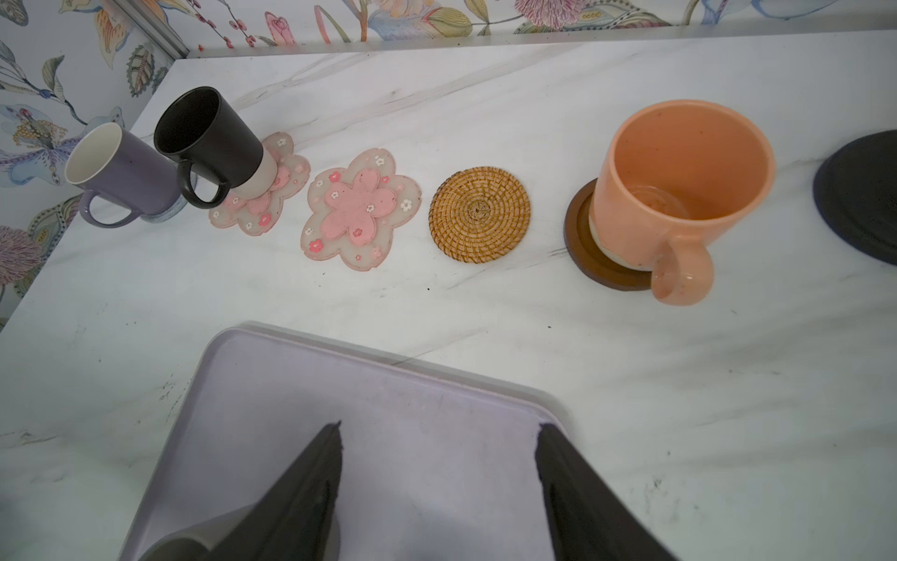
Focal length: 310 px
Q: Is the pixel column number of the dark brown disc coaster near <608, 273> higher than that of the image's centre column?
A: yes
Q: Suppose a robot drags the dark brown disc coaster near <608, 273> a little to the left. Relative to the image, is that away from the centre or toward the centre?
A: toward the centre
